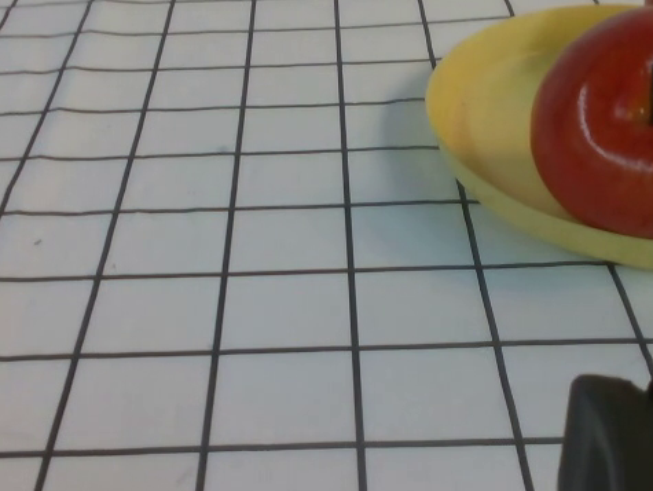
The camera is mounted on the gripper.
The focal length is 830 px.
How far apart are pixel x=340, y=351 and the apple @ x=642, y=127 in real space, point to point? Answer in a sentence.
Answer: The distance separating pixel x=340, y=351 and the apple @ x=642, y=127 is roughly 12.1 cm.
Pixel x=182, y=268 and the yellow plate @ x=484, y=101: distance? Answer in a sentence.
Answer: Measured in 3D, the distance from pixel x=182, y=268 to the yellow plate @ x=484, y=101 is 16.7 cm.
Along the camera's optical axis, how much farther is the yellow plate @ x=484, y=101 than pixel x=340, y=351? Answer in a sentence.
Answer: The range offset of the yellow plate @ x=484, y=101 beyond pixel x=340, y=351 is 11.1 cm.
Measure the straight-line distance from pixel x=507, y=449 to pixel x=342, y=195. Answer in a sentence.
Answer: The estimated distance from pixel x=342, y=195 to pixel x=507, y=449 is 13.2 cm.
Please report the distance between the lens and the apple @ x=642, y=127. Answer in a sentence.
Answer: The apple @ x=642, y=127 has a depth from the camera of 26.9 cm.
